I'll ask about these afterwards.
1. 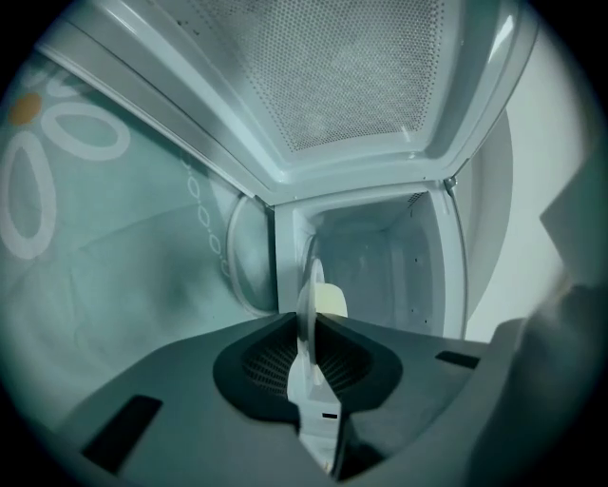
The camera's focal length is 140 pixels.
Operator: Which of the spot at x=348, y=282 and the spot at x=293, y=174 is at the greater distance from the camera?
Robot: The spot at x=348, y=282
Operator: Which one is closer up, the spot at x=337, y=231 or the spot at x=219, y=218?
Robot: The spot at x=219, y=218
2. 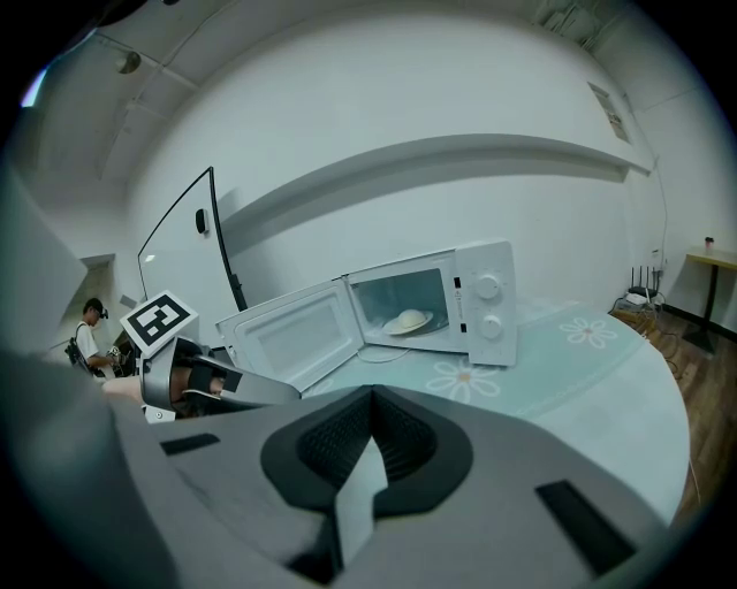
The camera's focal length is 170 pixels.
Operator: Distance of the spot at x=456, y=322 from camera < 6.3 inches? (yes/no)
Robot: No
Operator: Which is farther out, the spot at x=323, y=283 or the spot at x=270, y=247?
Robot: The spot at x=270, y=247
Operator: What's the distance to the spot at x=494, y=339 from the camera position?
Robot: 11.4 inches
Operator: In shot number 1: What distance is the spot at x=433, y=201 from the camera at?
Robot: 5.2 inches
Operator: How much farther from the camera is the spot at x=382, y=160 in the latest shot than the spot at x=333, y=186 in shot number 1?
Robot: 21.3 inches
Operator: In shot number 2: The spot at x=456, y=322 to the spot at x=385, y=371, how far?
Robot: 8.6 inches
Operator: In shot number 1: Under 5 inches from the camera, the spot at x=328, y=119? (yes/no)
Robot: Yes
